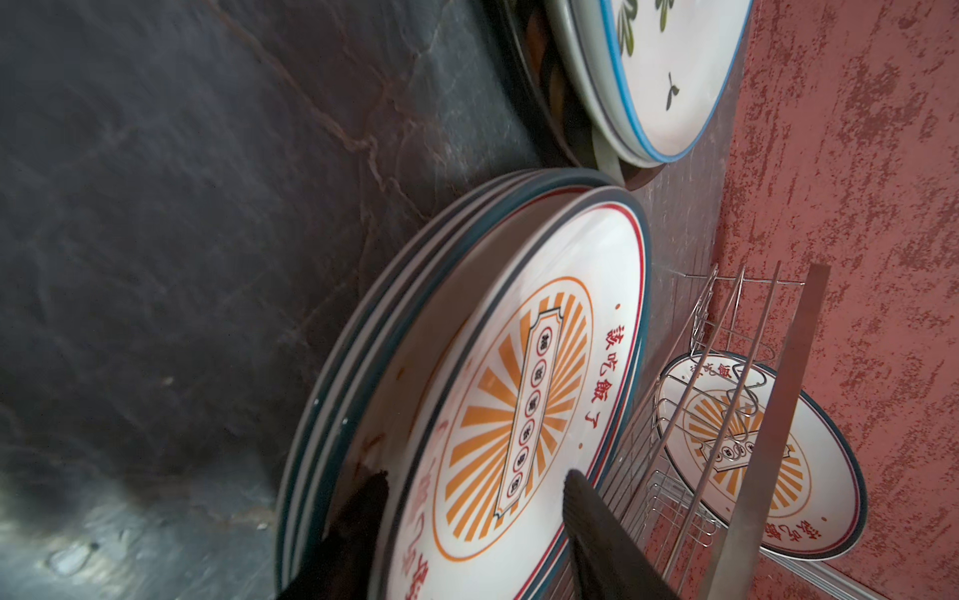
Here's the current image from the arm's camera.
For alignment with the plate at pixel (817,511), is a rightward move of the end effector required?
yes
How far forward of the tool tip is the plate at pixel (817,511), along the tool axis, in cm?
The plate at pixel (817,511) is 12.0 cm ahead.
